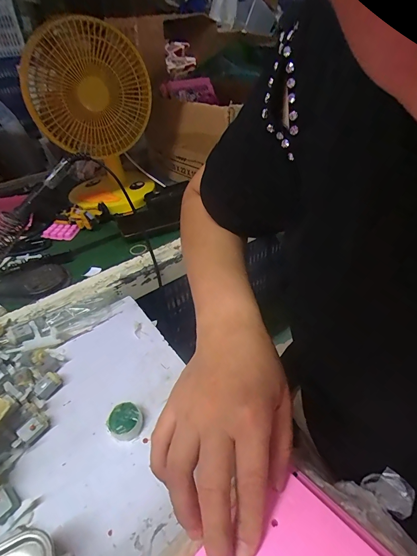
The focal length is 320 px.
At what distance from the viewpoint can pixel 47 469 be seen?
0.991 feet

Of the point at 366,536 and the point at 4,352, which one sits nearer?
the point at 366,536

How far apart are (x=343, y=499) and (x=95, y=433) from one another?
231 mm

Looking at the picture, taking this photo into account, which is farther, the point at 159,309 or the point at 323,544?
the point at 159,309

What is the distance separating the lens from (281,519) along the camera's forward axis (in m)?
0.211

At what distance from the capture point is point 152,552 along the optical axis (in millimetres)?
248

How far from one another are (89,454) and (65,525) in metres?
0.056

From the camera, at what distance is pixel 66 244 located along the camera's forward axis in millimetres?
605

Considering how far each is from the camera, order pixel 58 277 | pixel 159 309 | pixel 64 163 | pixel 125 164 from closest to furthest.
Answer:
1. pixel 64 163
2. pixel 58 277
3. pixel 125 164
4. pixel 159 309

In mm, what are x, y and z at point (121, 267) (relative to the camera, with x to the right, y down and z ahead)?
(-139, -16, 512)

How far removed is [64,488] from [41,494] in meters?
0.020

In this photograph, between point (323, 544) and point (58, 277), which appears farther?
point (58, 277)

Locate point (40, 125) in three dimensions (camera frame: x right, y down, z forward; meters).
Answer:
(-0.287, -0.260, 0.546)

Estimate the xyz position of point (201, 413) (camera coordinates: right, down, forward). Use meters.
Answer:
(-0.004, 0.090, 0.212)

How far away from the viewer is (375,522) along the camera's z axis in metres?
0.224

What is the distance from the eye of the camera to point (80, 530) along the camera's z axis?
10.35 inches

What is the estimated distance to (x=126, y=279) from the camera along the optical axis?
492 millimetres

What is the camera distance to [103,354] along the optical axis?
40.3 cm

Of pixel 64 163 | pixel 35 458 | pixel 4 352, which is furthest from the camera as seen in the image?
pixel 64 163

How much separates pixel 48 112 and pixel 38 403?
0.469 metres

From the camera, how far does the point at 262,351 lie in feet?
0.777

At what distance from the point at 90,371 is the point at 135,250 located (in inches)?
9.93

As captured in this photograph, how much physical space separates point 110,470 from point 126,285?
0.263 metres
